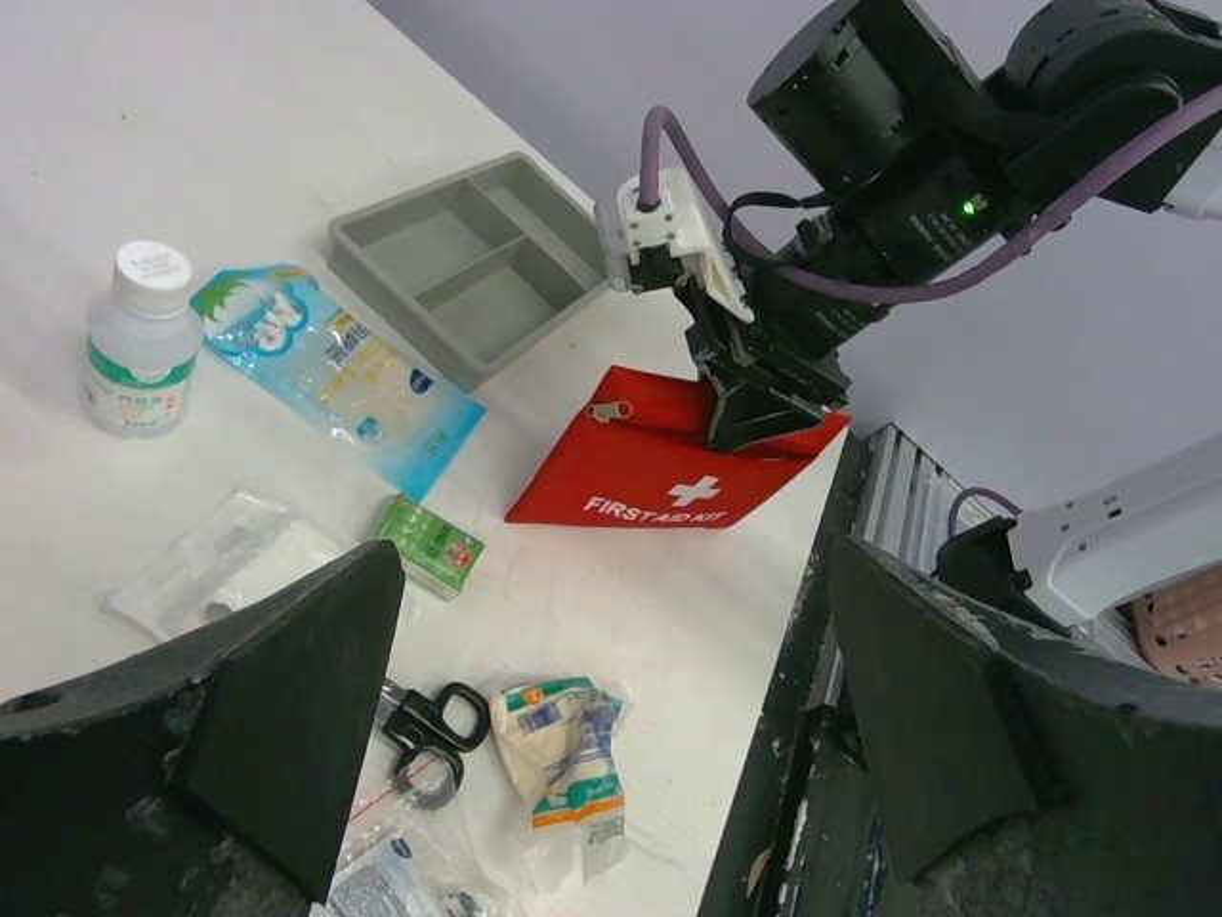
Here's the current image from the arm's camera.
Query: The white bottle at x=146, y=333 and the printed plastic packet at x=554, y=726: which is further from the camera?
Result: The printed plastic packet, I'd say.
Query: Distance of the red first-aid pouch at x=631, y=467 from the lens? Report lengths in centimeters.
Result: 43.3 cm from the camera.
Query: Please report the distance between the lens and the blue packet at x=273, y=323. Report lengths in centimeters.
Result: It's 43.2 cm away.
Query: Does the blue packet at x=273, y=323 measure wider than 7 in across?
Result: no
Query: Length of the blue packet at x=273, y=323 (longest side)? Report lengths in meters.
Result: It's 0.172 m long.
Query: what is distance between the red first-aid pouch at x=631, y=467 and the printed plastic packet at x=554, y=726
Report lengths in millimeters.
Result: Best guess: 148 mm.
